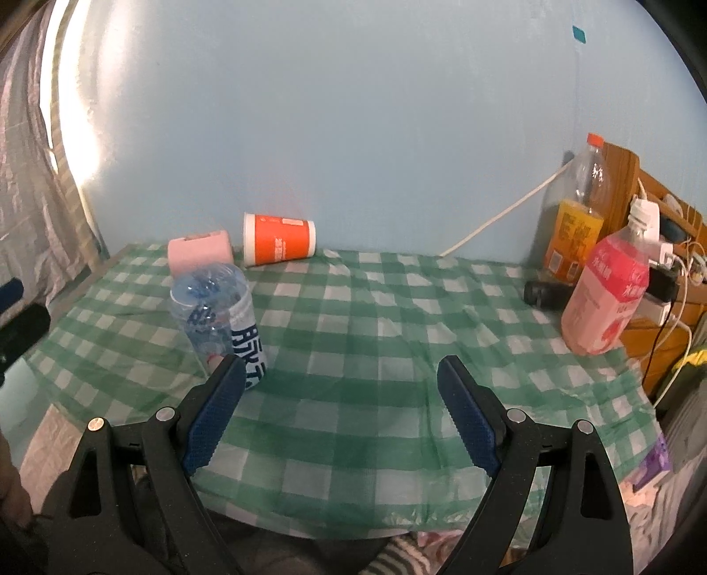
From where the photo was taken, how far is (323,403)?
234 mm

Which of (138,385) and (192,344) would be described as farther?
(138,385)

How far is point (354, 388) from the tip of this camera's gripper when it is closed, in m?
0.134

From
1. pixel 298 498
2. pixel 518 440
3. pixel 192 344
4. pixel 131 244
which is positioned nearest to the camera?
pixel 518 440

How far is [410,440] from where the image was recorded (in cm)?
19.9

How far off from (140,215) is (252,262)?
1.183 feet

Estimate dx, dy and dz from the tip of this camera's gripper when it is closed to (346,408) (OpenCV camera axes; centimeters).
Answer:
(0.1, 7.3, 9.9)

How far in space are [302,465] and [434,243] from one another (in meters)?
0.393

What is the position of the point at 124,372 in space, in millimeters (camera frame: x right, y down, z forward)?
(-263, 102, 236)

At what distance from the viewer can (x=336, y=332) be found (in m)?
0.310

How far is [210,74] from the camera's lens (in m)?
0.315

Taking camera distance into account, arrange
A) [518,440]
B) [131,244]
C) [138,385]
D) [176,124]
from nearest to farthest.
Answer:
[518,440], [138,385], [176,124], [131,244]

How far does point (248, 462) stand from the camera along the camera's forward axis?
17.9cm

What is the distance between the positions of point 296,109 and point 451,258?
35.6cm

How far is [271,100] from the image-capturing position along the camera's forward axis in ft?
1.131

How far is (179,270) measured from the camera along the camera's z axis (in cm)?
34.7

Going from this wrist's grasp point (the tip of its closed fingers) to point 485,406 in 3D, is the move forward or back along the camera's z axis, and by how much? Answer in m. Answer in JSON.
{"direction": "back", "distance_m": 0.055}

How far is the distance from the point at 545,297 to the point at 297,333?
1.160 ft

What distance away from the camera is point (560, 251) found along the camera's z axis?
337mm

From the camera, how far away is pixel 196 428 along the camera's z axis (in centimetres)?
6.5

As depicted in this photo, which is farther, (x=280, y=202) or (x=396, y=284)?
(x=280, y=202)

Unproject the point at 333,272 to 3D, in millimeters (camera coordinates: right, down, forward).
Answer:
(-16, -23, 417)

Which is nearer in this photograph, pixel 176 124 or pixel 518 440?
pixel 518 440

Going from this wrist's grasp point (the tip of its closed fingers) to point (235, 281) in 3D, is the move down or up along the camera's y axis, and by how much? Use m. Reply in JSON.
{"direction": "up", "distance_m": 0.041}

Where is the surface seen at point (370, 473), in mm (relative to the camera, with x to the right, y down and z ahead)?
(21, 145, 177)

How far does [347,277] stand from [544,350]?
0.973ft

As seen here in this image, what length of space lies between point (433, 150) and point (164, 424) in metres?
0.436
